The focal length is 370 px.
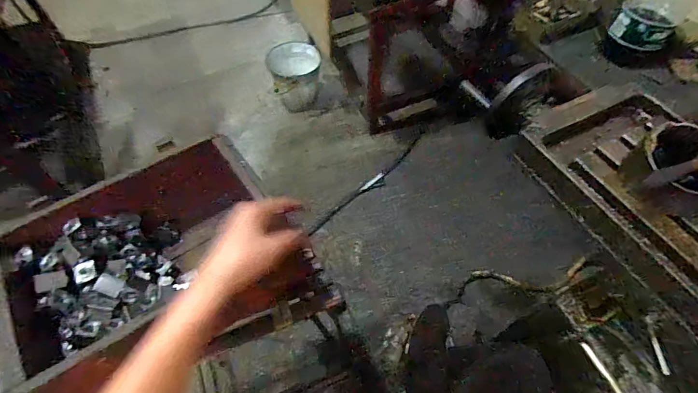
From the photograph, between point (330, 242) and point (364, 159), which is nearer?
point (330, 242)

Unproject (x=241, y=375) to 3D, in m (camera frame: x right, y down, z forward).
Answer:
(-0.166, 0.277, 0.569)

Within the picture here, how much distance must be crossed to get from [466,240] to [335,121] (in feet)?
2.62

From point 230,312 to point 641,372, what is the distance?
60.1 centimetres

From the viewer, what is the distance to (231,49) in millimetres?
2480

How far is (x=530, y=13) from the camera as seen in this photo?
1417mm

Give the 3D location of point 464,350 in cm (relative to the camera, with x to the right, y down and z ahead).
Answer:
(32.0, 42.7, 102.2)

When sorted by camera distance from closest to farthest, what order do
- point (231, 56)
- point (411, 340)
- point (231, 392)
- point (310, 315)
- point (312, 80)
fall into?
point (231, 392), point (310, 315), point (411, 340), point (312, 80), point (231, 56)

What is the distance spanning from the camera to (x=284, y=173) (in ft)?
5.57

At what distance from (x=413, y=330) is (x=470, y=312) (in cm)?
20.6

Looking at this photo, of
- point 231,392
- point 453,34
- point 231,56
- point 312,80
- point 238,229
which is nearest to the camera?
point 238,229

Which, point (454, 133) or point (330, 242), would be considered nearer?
point (330, 242)

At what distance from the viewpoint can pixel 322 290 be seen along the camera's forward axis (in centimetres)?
66.5

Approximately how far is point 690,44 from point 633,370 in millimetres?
1230

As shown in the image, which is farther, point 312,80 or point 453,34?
point 312,80

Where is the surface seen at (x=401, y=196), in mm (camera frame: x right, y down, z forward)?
(216, -1, 1518)

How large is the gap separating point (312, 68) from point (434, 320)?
1.26 metres

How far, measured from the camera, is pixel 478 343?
1032 millimetres

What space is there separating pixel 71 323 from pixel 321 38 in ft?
5.00

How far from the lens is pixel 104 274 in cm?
51.0

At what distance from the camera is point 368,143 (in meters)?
1.72

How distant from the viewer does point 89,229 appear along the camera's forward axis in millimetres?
550

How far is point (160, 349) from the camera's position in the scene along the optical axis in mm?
301
